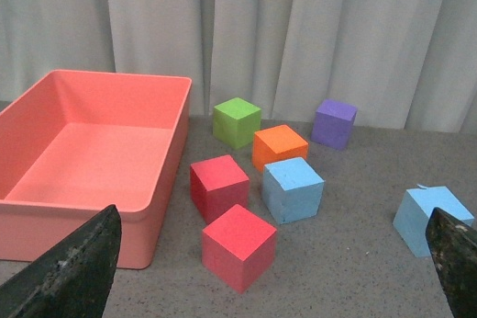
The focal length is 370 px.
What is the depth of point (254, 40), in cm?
65.1
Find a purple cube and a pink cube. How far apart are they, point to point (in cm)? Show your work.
Purple cube: pixel (334, 115), depth ≈ 63.4 cm
Pink cube: pixel (240, 239), depth ≈ 38.9 cm
Offset in the image plane ≈ 22.7 cm
Depth offset = 63.4 - 38.9 = 24.5 cm
Distance = sqrt(offset in the image plane^2 + depth offset^2) = sqrt(22.7^2 + 24.5^2) = 33.4 cm
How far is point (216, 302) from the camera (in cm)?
38.9
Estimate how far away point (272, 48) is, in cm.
67.1
